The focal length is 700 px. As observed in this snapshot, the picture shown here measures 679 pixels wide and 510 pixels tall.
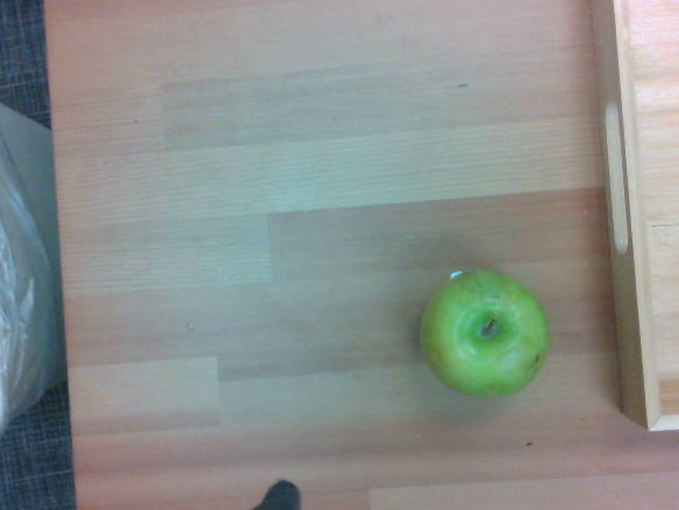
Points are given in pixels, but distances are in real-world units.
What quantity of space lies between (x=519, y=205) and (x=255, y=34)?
188mm

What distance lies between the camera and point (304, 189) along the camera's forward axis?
0.421m

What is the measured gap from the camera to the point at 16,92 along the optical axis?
109.7cm

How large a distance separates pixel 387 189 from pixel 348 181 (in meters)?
0.024

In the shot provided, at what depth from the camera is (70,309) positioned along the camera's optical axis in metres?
0.422

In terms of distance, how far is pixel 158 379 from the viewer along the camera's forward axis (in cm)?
42.0

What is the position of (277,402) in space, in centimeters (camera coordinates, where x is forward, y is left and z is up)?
(41.8, 3.7, -8.7)

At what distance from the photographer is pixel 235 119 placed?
0.423 meters

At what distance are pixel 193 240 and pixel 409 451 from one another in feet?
0.584

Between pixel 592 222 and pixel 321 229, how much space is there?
0.521 feet

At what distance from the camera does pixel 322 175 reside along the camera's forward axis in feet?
1.380

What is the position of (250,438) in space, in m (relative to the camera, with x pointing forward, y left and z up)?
(0.418, 0.052, -0.108)

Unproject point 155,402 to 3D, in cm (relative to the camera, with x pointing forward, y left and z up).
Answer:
(42.0, 10.9, -8.7)

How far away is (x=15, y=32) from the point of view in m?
1.101

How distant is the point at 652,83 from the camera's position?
1.373 ft

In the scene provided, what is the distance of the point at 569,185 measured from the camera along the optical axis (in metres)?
0.418

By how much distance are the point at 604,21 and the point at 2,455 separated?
102.9cm

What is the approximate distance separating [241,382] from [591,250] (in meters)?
0.219
